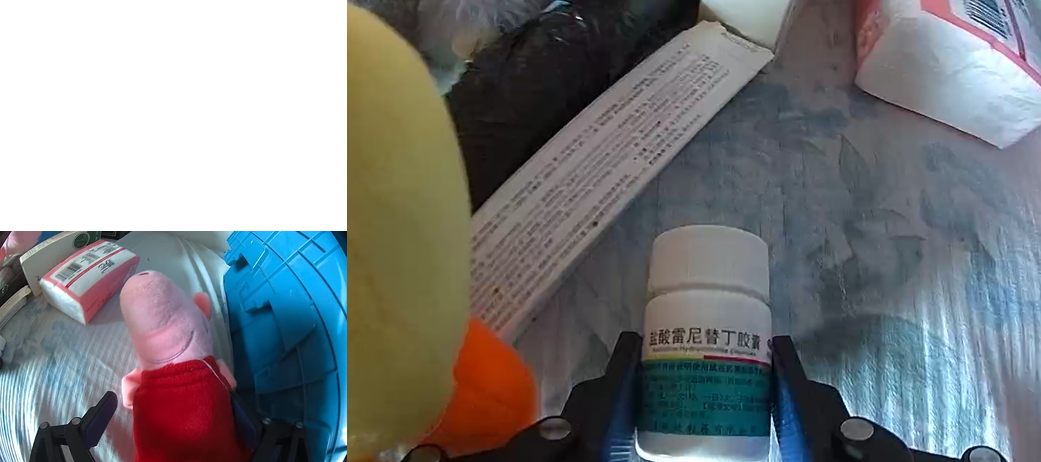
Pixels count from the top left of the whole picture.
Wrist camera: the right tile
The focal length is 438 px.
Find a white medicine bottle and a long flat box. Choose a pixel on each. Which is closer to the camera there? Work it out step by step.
White medicine bottle: at (705, 323), depth ≈ 10.4 cm
Long flat box: at (602, 175), depth ≈ 12.7 cm
Depths: 10.4 < 12.7
Closer: white medicine bottle
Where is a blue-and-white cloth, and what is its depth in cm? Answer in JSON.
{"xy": [881, 253], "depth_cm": 15.3}
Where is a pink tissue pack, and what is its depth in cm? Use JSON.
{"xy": [950, 25], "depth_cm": 12.8}
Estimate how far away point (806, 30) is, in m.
0.187
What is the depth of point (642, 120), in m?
0.137
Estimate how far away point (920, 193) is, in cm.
16.3
